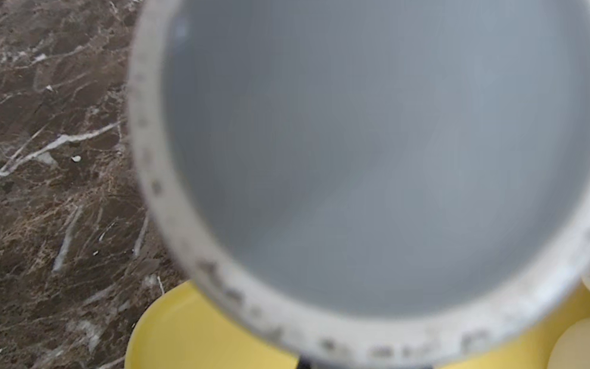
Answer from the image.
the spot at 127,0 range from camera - 38cm
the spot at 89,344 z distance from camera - 29cm
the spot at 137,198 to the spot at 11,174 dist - 10cm
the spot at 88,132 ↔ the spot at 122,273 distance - 11cm
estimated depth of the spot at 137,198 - 31cm
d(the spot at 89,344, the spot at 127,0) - 27cm
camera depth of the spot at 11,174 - 34cm
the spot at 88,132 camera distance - 34cm
